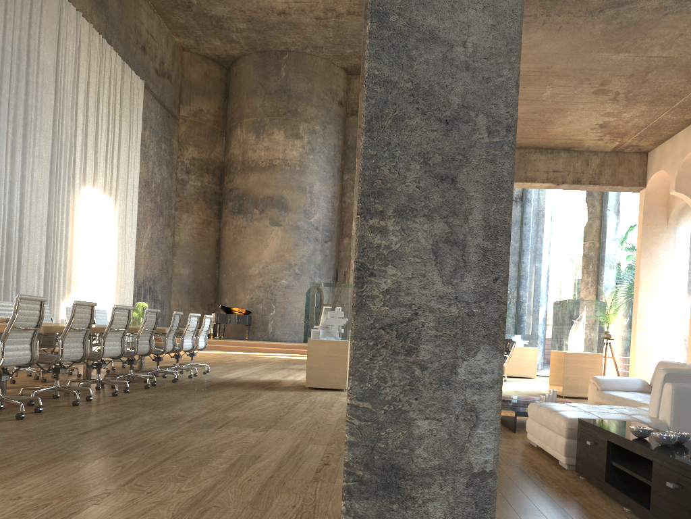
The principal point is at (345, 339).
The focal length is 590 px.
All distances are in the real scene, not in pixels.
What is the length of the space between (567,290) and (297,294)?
618 inches

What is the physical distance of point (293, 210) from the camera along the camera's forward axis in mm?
23047

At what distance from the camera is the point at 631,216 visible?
3781 centimetres

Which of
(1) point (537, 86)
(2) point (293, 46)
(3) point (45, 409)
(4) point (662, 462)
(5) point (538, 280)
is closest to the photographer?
(4) point (662, 462)

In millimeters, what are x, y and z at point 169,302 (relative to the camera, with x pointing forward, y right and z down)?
(23275, -6926, -1466)

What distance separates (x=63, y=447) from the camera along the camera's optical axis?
3.91m

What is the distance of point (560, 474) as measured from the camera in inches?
152

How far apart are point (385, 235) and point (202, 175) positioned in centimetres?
2385

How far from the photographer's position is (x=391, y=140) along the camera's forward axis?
1.72 m

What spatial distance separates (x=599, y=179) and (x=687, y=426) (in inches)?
248

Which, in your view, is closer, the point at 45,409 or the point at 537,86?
the point at 45,409

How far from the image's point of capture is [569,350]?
31006mm

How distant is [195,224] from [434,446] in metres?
23.5

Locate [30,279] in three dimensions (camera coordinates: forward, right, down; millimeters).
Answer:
(13691, -7283, -1392)

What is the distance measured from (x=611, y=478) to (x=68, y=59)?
1622cm

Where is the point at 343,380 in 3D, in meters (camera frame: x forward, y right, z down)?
(8.52, -0.03, 0.58)

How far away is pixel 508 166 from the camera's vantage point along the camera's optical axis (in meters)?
1.70

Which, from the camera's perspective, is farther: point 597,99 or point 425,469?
point 597,99

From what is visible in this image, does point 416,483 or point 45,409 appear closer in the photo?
point 416,483

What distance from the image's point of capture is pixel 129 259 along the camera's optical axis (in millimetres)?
19005

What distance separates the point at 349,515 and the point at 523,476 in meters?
2.32

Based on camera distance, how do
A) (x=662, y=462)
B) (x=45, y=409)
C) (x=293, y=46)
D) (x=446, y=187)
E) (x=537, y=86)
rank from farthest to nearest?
(x=293, y=46) → (x=537, y=86) → (x=45, y=409) → (x=662, y=462) → (x=446, y=187)

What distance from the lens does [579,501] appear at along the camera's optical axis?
3231 mm
